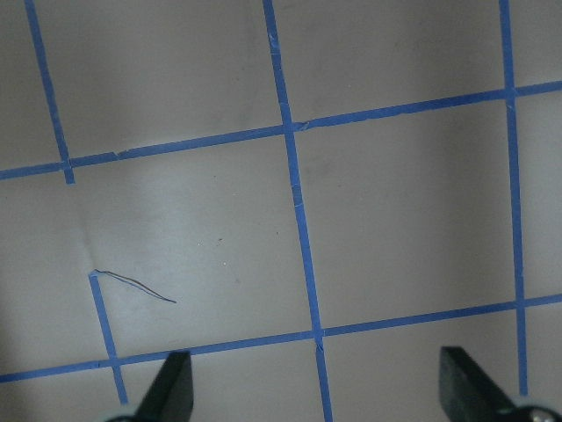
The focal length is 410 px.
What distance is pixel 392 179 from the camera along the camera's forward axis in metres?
0.451

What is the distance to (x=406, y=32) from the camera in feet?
1.387

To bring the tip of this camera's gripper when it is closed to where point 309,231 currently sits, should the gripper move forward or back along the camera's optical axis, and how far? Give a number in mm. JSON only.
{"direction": "forward", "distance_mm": 302}

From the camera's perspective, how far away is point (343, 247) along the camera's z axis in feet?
1.526

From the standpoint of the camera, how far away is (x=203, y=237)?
0.463 metres

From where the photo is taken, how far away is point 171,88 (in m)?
0.433

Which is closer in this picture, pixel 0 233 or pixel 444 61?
pixel 444 61

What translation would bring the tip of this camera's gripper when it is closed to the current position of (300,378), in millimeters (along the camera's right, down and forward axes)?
(10, 145, 336)

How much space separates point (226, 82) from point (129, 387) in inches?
14.94

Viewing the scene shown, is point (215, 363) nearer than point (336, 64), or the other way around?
point (336, 64)

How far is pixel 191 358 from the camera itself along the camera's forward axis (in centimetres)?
49.1

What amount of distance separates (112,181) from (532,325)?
513 millimetres

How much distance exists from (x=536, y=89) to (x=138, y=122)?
1.402 feet

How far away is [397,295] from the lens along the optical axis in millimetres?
476

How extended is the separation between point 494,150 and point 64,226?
48.5cm

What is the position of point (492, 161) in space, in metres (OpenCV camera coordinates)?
(0.229, -0.054, 0.447)

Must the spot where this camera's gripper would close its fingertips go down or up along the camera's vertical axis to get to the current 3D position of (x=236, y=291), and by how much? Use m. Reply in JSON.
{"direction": "down", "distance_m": 0.036}

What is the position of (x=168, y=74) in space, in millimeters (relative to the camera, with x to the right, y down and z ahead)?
(-121, -144, 430)

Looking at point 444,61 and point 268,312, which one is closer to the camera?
point 444,61

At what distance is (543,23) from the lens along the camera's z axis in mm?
421

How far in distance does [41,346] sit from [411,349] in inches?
17.44

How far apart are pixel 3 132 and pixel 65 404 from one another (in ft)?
1.091

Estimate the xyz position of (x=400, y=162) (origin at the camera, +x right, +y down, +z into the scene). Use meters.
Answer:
(0.129, -0.053, 0.447)

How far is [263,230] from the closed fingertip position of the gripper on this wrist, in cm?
30.5

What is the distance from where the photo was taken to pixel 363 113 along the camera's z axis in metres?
0.438
